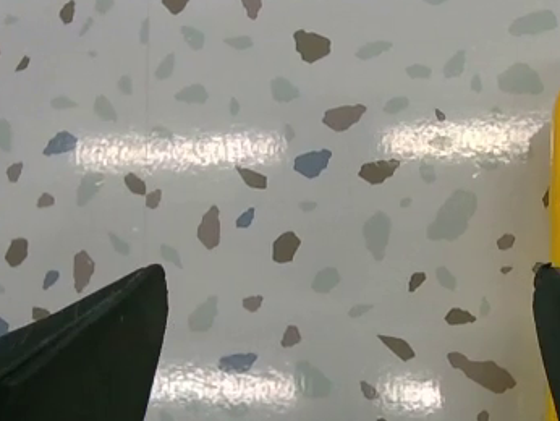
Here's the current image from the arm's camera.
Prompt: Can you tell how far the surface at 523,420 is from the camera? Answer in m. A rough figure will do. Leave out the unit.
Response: 0.27

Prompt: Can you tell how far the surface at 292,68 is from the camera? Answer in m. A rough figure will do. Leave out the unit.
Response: 0.31

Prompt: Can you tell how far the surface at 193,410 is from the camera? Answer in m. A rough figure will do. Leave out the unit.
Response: 0.32

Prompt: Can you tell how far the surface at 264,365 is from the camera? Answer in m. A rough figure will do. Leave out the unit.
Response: 0.31

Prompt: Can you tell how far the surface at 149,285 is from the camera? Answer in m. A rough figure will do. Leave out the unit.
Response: 0.14

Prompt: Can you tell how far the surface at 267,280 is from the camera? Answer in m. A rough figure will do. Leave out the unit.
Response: 0.31

